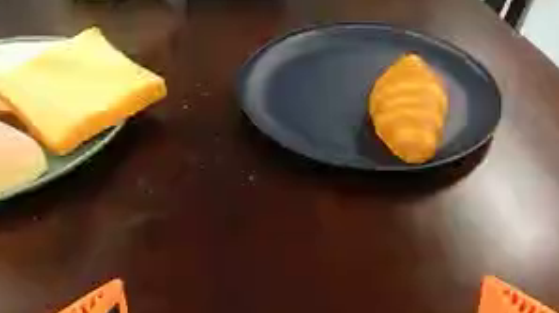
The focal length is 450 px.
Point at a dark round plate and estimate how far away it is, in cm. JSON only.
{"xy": [304, 87], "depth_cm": 45.8}
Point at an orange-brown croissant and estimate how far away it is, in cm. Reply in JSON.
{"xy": [407, 100], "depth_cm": 39.1}
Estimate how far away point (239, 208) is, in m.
0.35
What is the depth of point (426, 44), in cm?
50.6
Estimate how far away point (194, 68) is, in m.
0.49
